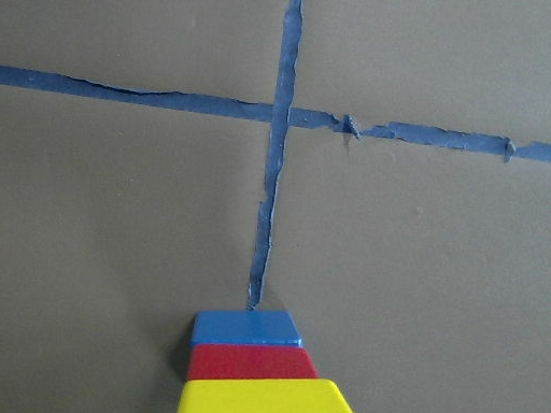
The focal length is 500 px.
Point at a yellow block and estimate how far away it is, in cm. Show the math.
Location: (220, 409)
Opposite edges: (179, 408), (350, 408)
Size in the image = 350 − 179 = 171 px
Actual size ≈ 5.0 cm
Distance from the camera = focal length × actual size / size in the image = 500 × 5.0 / 171 = 14.6 cm
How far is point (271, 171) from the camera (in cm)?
26.9
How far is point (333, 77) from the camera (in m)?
0.269
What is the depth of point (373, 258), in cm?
27.1
